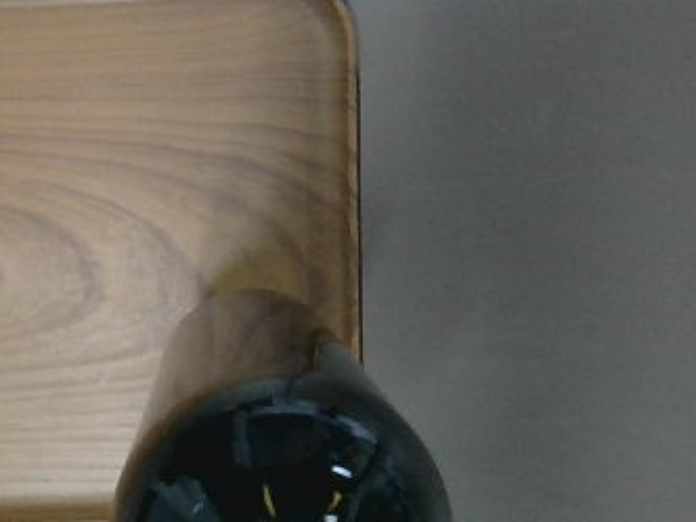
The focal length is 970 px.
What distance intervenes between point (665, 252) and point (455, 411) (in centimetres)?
10.5

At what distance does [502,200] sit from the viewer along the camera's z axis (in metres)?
0.40

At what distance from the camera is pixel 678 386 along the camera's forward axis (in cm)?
41.3

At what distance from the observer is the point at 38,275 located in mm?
392

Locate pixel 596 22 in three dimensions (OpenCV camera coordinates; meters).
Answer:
(0.095, -0.092, 0.402)

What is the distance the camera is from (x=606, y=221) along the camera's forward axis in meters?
0.41

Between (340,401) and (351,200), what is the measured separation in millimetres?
210

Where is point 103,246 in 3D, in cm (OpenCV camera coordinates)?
(-10.0, -0.6, 39.3)

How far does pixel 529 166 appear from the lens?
404 millimetres

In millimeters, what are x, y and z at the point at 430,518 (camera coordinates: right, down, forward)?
(16, 51, 190)

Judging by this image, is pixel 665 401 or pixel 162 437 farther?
pixel 665 401

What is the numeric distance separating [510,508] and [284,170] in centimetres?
17.1

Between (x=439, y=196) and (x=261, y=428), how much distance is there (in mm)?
234

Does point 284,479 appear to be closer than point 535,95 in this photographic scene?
Yes

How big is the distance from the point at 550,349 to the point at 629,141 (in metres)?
0.09

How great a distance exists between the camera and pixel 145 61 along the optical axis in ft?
1.28

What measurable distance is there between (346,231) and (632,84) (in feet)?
0.41

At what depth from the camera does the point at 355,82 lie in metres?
0.39

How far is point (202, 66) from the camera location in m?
0.39

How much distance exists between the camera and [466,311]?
0.41 m

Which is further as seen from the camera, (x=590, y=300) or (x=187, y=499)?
(x=590, y=300)
